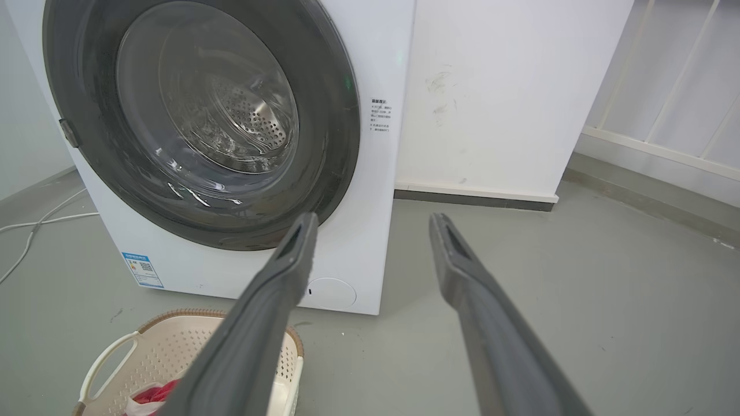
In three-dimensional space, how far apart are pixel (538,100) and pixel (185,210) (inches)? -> 41 inches
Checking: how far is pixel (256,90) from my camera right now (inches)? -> 19 inches
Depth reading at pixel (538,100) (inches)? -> 37 inches
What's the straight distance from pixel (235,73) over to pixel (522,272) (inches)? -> 35 inches
